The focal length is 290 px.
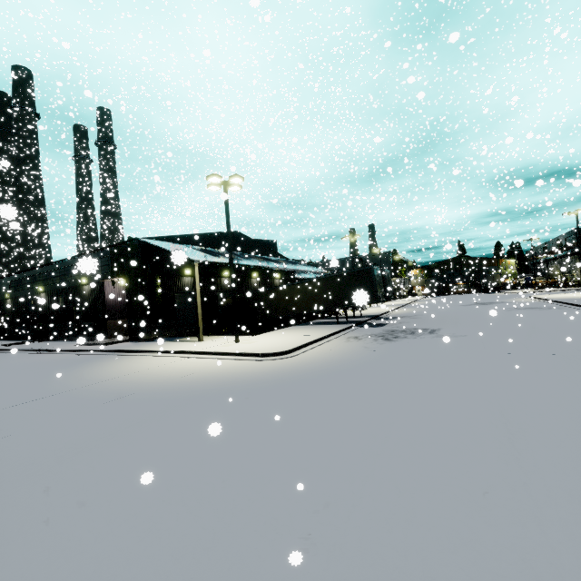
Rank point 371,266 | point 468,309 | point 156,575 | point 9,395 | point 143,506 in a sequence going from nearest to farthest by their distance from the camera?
1. point 156,575
2. point 143,506
3. point 9,395
4. point 371,266
5. point 468,309

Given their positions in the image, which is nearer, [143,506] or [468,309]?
[143,506]

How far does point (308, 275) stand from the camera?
50.2m

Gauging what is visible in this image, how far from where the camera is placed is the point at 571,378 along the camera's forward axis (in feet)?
25.0

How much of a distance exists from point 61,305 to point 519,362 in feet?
117

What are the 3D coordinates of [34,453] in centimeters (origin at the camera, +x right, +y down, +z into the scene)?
(-513, 327, 583)

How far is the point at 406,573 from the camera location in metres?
2.75

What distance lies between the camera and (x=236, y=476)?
177 inches

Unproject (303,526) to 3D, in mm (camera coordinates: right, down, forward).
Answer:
(155, 2769, 3414)

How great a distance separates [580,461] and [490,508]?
1.94m

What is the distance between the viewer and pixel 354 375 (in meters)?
9.50

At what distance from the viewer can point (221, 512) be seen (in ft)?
12.3

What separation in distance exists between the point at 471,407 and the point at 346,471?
12.0 feet

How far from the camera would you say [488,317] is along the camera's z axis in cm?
2200

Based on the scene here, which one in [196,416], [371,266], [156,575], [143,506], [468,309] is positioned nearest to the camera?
[156,575]

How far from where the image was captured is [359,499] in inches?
148

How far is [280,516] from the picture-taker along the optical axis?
3.59 m

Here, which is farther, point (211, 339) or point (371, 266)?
point (371, 266)

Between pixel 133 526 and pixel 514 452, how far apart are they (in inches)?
218

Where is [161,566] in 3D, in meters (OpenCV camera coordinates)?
(-1.36, 2.89, 3.04)

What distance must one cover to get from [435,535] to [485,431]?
2.87 m

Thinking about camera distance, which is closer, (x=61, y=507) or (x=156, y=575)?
(x=156, y=575)

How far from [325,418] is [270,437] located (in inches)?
53.2
